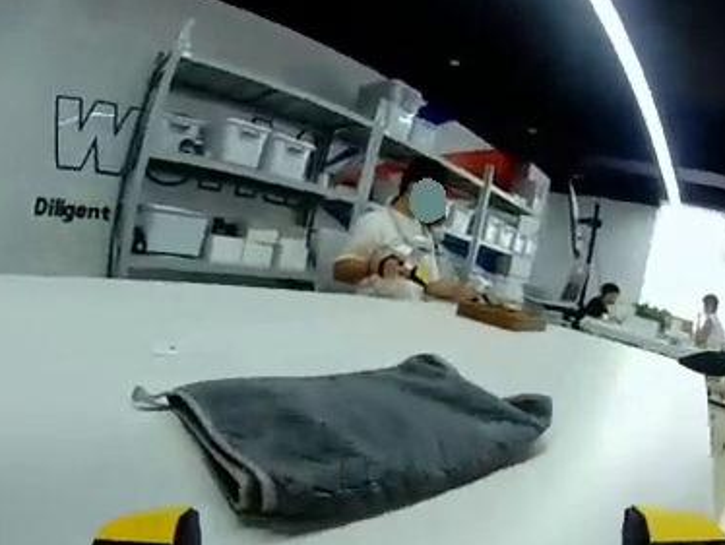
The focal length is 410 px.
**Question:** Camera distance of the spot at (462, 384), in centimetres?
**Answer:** 41.9 centimetres

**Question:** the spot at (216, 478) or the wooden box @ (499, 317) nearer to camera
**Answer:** The spot at (216, 478)

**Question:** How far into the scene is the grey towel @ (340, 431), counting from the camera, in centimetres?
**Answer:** 28.5 centimetres

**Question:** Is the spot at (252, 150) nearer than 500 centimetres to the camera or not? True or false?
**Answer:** True

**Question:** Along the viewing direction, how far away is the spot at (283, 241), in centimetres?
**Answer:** 282.1 centimetres

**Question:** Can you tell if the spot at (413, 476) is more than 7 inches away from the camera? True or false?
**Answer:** True

